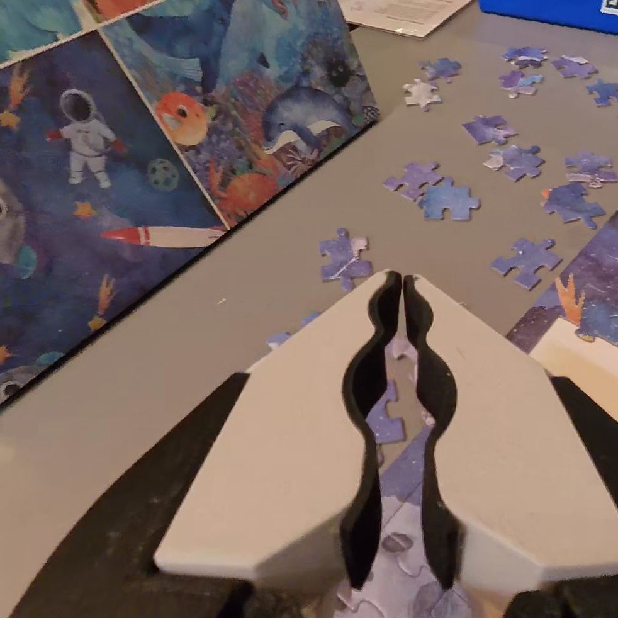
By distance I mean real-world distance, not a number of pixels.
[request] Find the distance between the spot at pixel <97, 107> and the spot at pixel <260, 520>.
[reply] 249 millimeters
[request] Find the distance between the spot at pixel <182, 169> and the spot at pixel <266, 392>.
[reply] 226 millimeters
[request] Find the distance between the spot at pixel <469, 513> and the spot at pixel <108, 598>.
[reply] 46 millimeters
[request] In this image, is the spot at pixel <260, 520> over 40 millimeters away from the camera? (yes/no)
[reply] Yes
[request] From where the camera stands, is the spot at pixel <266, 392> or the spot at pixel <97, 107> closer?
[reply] The spot at pixel <266, 392>
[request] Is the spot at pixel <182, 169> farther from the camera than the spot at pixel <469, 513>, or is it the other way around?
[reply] The spot at pixel <182, 169>
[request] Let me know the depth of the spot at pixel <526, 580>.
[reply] 59 millimeters
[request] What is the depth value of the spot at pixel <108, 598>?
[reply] 65 millimeters
